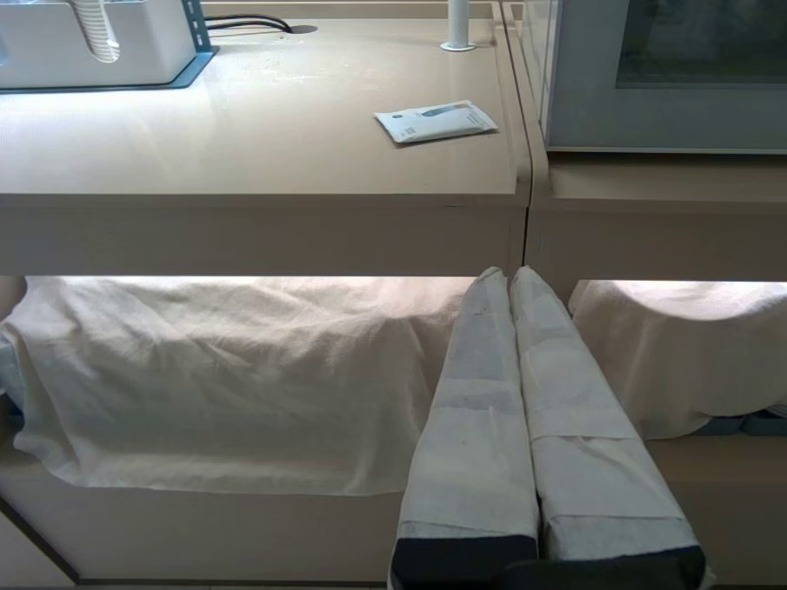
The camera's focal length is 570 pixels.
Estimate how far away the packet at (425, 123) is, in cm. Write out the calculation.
True size ≈ 12.1 cm
Edge pixels: (386, 129), (486, 114)
Size in the image = √((486 - 386)² + (129 - 114)²) = 101 px
Depth = focal length · true size / size in the image = 570 · 12.1 / 101 = 68.3 cm
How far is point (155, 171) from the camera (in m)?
0.582
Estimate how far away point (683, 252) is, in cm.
58.7
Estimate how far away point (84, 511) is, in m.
0.950
